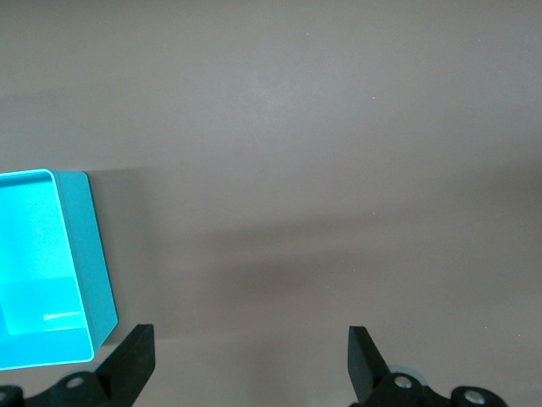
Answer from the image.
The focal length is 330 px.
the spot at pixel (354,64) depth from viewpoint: 54 cm
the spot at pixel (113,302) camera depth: 62 cm
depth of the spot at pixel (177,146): 57 cm
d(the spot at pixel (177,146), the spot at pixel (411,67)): 42 cm
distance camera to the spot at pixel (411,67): 54 cm
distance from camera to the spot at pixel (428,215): 58 cm
